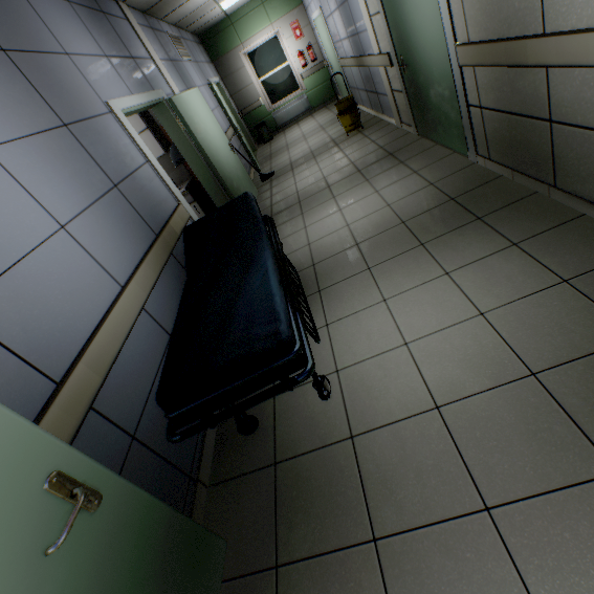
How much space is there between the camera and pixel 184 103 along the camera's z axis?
15.9ft

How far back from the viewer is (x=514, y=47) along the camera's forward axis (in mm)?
2203

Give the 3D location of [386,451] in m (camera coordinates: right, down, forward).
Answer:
(0.47, 0.81, 1.79)

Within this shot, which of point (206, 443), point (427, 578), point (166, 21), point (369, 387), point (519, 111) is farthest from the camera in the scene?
point (166, 21)

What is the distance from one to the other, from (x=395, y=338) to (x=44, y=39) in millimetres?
3488

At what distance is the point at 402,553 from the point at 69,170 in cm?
284

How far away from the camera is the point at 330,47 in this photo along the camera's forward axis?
8.17 m

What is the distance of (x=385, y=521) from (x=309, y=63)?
1161 centimetres

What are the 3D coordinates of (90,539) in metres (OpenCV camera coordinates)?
(-0.73, 0.85, 1.20)

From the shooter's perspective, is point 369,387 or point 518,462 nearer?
point 518,462

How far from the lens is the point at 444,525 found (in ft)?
4.75

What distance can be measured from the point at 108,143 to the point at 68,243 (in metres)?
1.31

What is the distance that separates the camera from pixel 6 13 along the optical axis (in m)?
2.26

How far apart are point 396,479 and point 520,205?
2354mm

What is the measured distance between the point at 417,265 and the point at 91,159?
104 inches

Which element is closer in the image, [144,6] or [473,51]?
[473,51]

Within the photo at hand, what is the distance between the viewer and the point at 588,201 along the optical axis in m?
2.27

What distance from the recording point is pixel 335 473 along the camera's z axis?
1.83 meters

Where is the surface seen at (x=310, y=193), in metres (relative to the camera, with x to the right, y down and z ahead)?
(0.22, -1.64, 5.27)

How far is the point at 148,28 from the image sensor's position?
17.1 feet

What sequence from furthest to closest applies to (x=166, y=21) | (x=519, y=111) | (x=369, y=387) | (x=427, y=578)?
(x=166, y=21)
(x=519, y=111)
(x=369, y=387)
(x=427, y=578)

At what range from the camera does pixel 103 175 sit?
8.24ft

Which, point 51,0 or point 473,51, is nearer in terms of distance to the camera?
point 473,51
